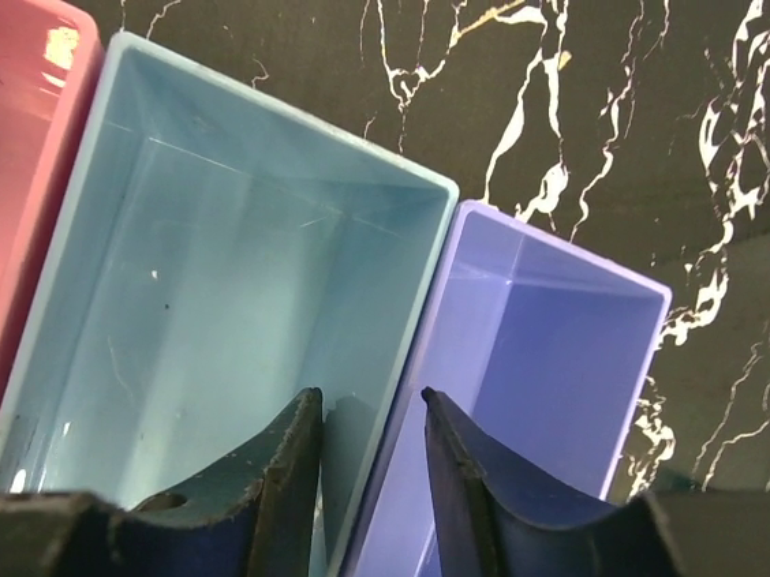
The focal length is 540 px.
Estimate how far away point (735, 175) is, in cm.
24.9
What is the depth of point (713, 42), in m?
0.233
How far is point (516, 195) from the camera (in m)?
0.210
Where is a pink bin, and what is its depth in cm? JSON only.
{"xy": [17, 60], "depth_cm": 13.7}
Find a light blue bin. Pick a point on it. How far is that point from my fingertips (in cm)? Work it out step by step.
Where the fingertips would meet: pixel (373, 403), depth ~ 14.9 cm
Light blue bin: pixel (242, 258), depth ~ 17.4 cm
Forward = object depth - fingertip depth = 17.4 - 14.9 = 2.5 cm
Right of the fingertips ~ -4.3 cm
Down from the fingertips ~ -4.4 cm
Total distance = sqrt(forward**2 + right**2 + down**2) = sqrt(2.5**2 + (-4.3)**2 + (-4.4)**2) = 6.6 cm
